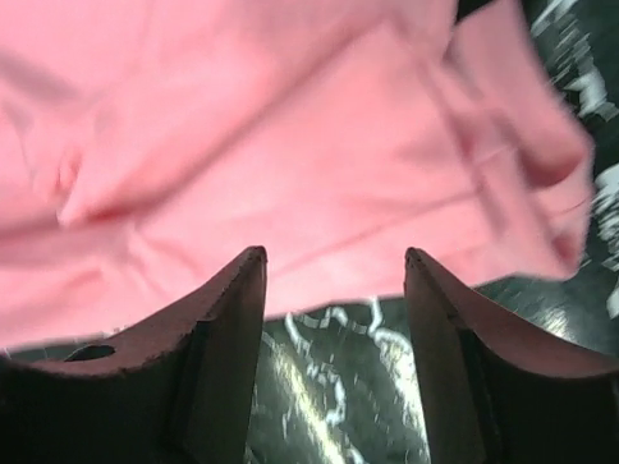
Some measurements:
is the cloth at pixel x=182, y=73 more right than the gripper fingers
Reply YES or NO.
NO.
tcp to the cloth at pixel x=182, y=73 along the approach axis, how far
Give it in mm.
106
